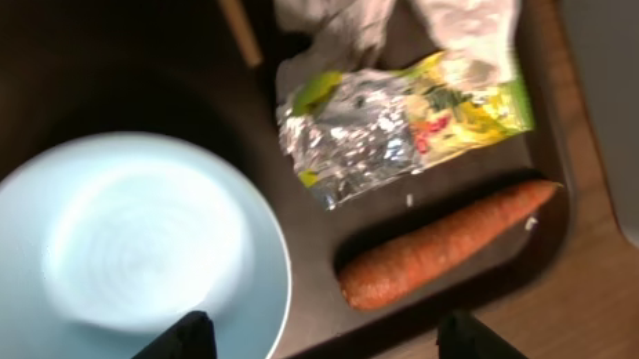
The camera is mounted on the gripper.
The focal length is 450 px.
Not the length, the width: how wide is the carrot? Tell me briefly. The true width of the carrot is 2.2 cm.
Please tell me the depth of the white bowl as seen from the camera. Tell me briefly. The white bowl sits 20.9 cm from the camera.
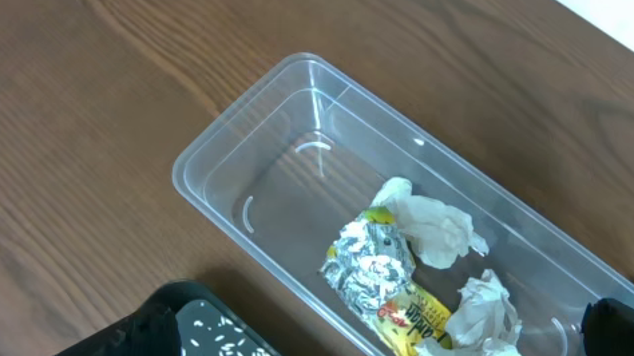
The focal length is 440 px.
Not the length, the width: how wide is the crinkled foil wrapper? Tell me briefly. The true width of the crinkled foil wrapper is 6.6 cm.
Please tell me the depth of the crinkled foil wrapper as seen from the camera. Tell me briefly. The crinkled foil wrapper sits 31.5 cm from the camera.
